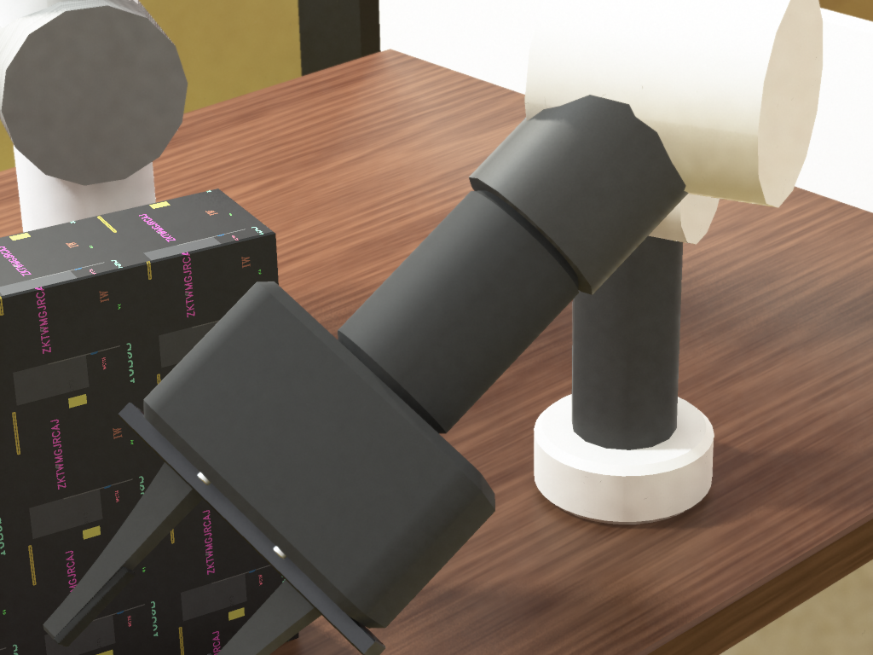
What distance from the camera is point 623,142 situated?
2.200 ft

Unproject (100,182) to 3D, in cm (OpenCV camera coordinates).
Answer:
(-18.5, -7.9, 117.7)

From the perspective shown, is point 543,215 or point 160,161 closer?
point 543,215

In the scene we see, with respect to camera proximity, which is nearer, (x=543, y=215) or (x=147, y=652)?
(x=543, y=215)

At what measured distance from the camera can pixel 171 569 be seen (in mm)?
962

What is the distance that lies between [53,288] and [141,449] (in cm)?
9.0

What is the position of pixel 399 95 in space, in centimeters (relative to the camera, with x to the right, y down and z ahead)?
(-2.9, -18.2, 167.9)

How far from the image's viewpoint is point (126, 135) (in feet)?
3.843

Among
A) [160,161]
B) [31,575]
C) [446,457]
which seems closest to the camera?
[446,457]

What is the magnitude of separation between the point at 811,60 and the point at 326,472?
0.682ft

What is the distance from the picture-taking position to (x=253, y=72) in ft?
12.026

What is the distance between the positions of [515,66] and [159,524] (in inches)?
40.87

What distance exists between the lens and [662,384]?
3.576ft

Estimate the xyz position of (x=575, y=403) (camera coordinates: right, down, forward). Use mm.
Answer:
(72, 39, 1109)

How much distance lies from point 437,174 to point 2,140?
78.71 inches

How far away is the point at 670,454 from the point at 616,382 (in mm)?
48

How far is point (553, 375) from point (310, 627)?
285 mm

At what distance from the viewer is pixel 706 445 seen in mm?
1107

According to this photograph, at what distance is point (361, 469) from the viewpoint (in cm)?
65.6

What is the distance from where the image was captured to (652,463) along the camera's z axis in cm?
108.6

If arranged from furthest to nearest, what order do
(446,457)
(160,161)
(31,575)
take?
1. (160,161)
2. (31,575)
3. (446,457)

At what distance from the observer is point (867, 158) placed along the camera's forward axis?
1.443 m
